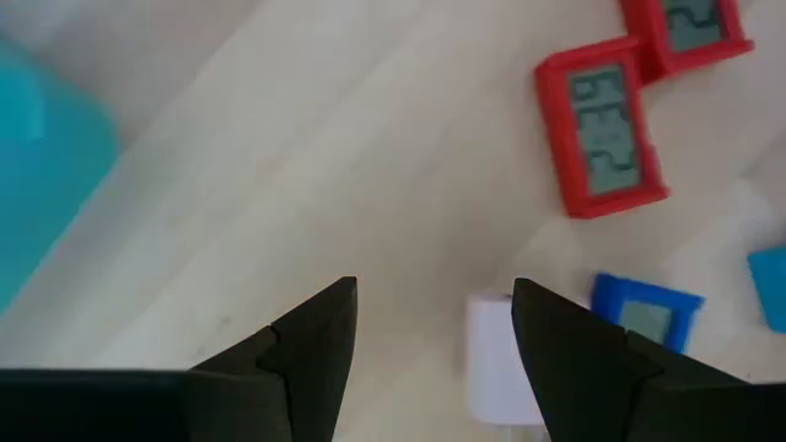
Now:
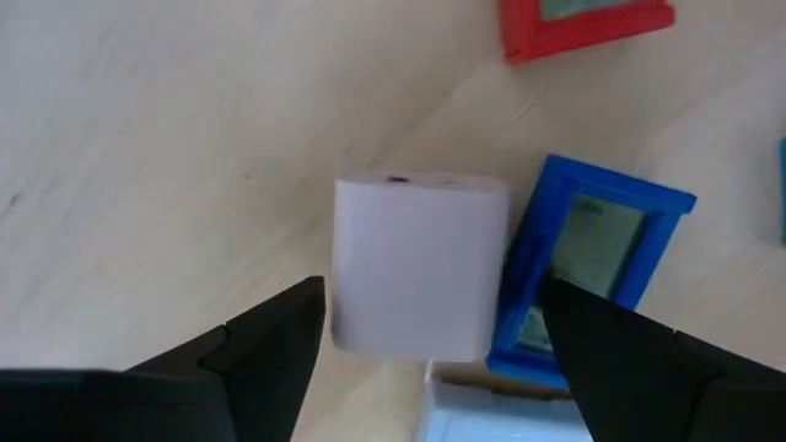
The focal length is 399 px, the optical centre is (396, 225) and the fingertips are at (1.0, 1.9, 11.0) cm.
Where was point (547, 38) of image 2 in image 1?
[591, 207]
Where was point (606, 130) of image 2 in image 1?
[633, 256]
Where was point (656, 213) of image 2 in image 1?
[679, 310]
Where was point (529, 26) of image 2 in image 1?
[582, 199]
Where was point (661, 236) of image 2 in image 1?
[685, 325]
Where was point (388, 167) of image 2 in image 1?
[494, 286]
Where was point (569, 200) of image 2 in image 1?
[621, 304]
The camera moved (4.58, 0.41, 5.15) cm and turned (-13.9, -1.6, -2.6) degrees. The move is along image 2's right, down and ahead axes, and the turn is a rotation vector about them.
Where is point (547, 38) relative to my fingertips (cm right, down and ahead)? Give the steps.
Same point in image 1: (591, 207)
Lens distortion: small
With the camera's turn undone = (591, 207) rotated by (13.9, 1.6, 2.6) degrees = (616, 116)
Shift in y = 116 − 38 = 78 px
Pixels from centre = 116 − 225 = -109 px
Depth = (focal length × move down − pixels from centre × move ahead) / shift = (399 × 0.41 − (-109) × 5.15) / 78 = (163.59 − (-561.35)) / 78 = 724.94 / 78 = 9.3 cm
Right of the camera = (x − centre x) × depth / focal length = (547 − 396) × 9.3 / 399 = 3.5 cm
Down from the camera = (y − centre y) × depth / focal length = (38 − 225) × 9.3 / 399 = -4.4 cm
Offset = (right, down, depth) − fingertips = (3.5, -4.4, 9.3) − (1.0, 1.9, 11.0) = (2.5, -6.3, -1.7) cm
Would the fingertips close on that exact spot? no
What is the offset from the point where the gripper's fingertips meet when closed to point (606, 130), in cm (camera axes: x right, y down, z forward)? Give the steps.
Same point in image 1: (633, 256)
Lens distortion: small
With the camera's turn undone = (633, 256) rotated by (13.9, 1.6, 2.6) degrees = (651, 170)
Shift in x = 651 − 606 = 45 px
Pixels from centre = 651 − 396 = 255 px
Depth = (focal length × move right − pixels from centre × move ahead) / shift = (399 × 4.58 − 255 × 5.15) / 45 = (1827.42 − 1313.25) / 45 = 514.17 / 45 = 11.4 cm
Right of the camera = (x − centre x) × depth / focal length = (606 − 396) × 11.4 / 399 = 6.0 cm
Down from the camera = (y − centre y) × depth / focal length = (130 − 225) × 11.4 / 399 = -2.7 cm
Offset = (right, down, depth) − fingertips = (6.0, -2.7, 11.4) − (1.0, 1.9, 11.0) = (5.0, -4.6, 0.4) cm
Would the fingertips close on that exact spot? no
